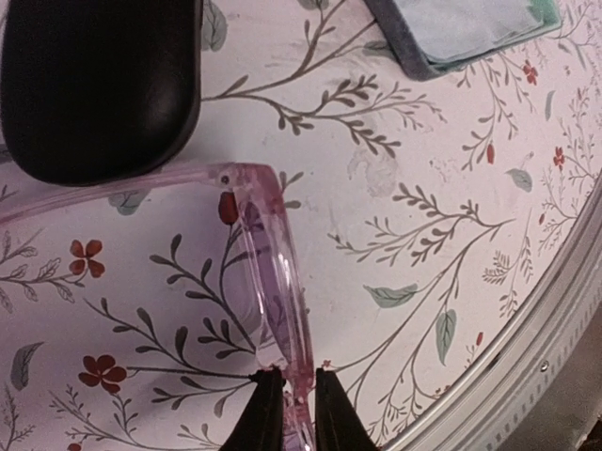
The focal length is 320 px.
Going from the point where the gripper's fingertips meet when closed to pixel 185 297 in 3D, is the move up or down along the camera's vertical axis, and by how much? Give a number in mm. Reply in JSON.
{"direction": "up", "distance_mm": 25}

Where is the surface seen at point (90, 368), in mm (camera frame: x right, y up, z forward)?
(-80, -57, 97)

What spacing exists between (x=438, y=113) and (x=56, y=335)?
185mm

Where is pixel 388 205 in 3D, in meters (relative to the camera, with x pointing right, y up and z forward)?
(0.037, 0.006, 0.127)

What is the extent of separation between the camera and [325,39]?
0.367ft

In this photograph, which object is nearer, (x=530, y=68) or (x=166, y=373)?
(x=166, y=373)

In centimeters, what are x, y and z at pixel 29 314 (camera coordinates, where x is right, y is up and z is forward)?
(-10.1, -3.5, 8.8)

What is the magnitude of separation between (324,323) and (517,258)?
0.420 ft

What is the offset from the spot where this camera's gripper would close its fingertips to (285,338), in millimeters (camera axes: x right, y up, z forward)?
(-5, 6, 26)

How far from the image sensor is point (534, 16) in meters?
0.143

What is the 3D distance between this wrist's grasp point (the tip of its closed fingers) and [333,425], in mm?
34

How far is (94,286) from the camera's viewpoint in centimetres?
9.6

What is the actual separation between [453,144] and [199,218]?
11.6 centimetres

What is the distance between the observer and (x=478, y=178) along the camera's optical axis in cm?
14.3

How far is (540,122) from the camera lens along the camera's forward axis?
159 millimetres

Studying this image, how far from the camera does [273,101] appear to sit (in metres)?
0.109

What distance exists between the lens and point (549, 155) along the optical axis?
165 millimetres

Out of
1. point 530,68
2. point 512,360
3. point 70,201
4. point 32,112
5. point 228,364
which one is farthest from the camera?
point 512,360

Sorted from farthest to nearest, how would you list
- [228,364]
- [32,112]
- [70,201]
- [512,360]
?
[512,360]
[228,364]
[70,201]
[32,112]

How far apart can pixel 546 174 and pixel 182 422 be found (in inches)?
9.69

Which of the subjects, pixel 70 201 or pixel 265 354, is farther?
pixel 265 354

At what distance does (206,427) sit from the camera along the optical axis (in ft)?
0.372

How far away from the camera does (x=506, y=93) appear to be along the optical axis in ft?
0.480

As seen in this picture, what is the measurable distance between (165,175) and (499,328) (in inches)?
7.77

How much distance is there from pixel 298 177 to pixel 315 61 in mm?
45

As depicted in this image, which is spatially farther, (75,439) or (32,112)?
(75,439)

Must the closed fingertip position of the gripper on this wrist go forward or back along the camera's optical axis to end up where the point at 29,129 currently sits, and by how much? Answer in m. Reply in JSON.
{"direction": "back", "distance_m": 0.035}
